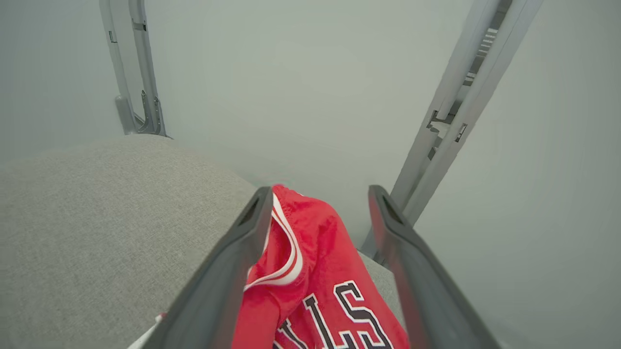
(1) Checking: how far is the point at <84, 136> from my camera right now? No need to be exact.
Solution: 849 millimetres
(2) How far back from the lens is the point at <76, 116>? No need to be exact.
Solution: 808 millimetres
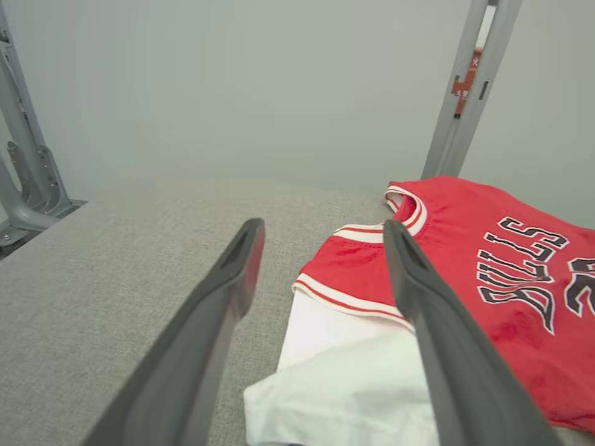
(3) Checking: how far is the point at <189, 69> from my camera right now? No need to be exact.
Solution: 641 millimetres
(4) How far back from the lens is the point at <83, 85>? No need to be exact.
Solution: 700 millimetres
